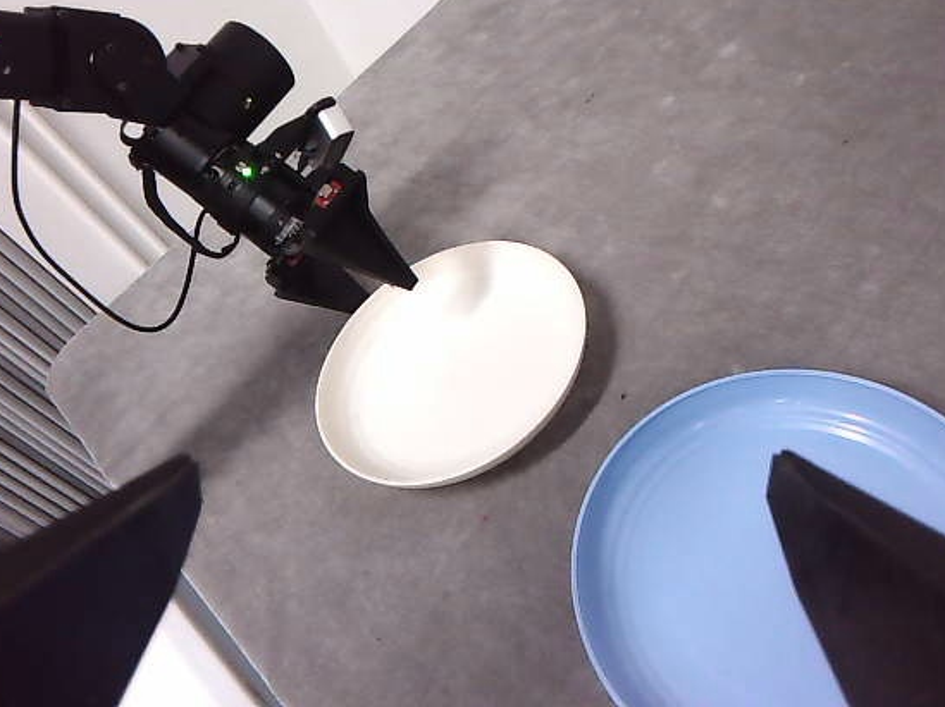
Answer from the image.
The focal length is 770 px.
For the white plate at (444, 372) to get to the blue plate at (689, 611), it must be dragged across the image to the right.
Sliding the blue plate at (689, 611) over to the white plate at (444, 372) would move it in the image in this vertical direction: up.
